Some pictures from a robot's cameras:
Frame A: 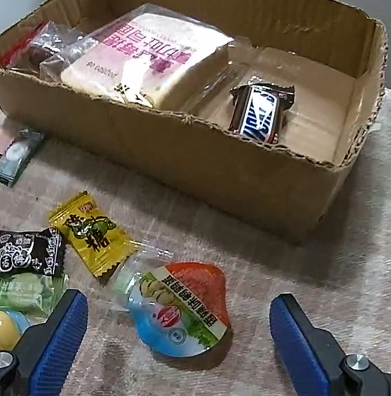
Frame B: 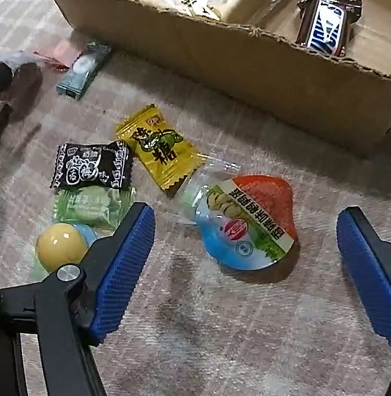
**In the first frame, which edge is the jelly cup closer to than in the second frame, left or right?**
left

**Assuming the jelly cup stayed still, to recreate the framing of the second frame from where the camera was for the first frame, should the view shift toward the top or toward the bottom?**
toward the bottom

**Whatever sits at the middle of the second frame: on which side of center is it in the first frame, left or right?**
left

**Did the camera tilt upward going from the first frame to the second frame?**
no

